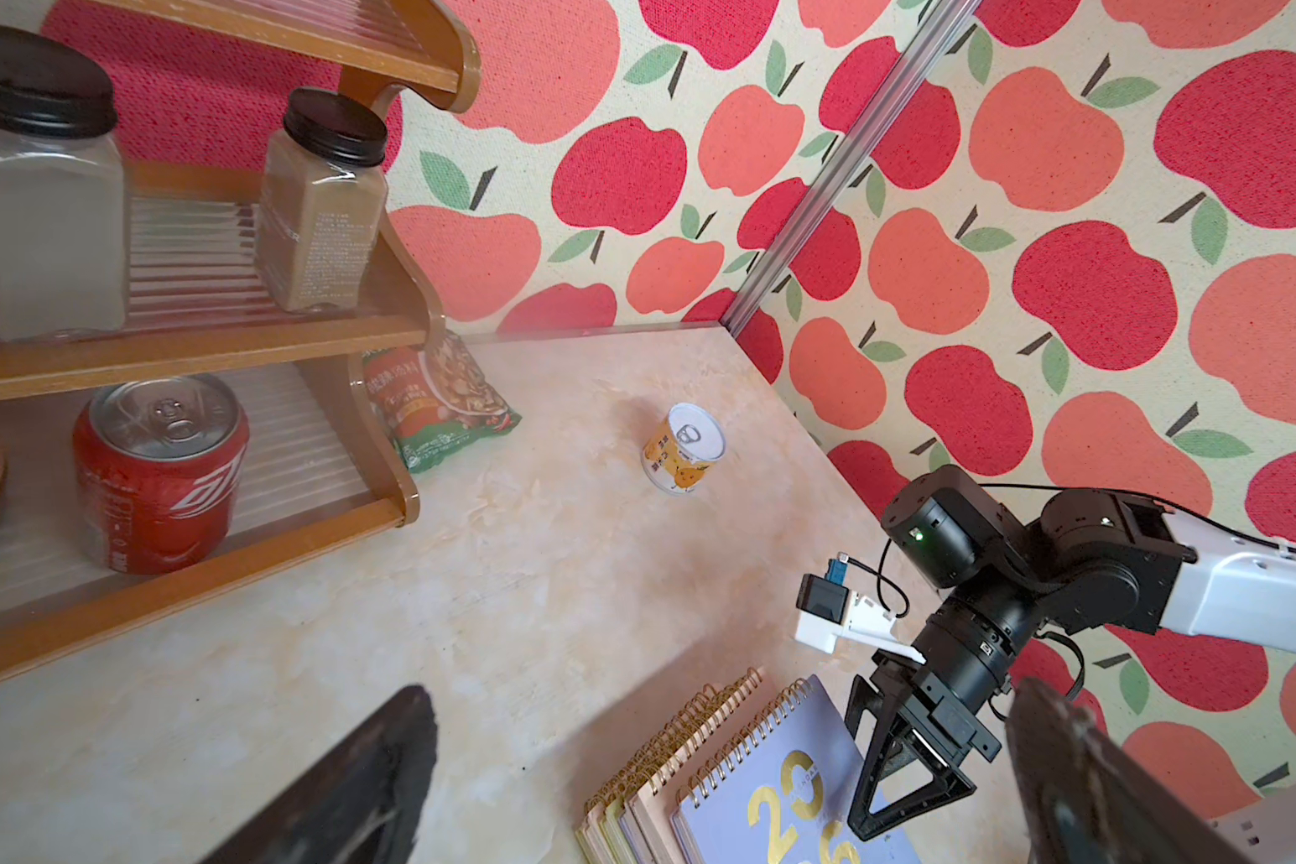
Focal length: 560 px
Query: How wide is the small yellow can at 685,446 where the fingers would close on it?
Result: Maybe 6.6 cm.
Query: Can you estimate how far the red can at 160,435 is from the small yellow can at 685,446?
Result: It's about 39.6 cm.
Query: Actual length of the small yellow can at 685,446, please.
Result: Around 9.3 cm, longest side.
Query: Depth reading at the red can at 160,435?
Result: Close to 27.1 cm.
